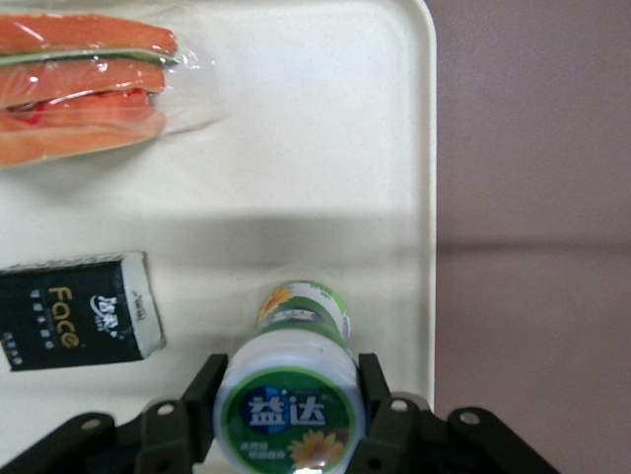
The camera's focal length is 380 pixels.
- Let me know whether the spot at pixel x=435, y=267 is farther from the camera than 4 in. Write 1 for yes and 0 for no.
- 1
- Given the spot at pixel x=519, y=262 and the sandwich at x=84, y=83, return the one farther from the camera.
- The spot at pixel x=519, y=262
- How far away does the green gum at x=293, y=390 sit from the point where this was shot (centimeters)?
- Approximately 13.0 cm
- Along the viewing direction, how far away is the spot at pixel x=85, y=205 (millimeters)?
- Approximately 204 mm
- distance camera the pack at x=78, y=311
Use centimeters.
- Approximately 18.4 cm
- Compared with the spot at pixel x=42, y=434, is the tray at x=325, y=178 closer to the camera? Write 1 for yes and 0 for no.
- 1
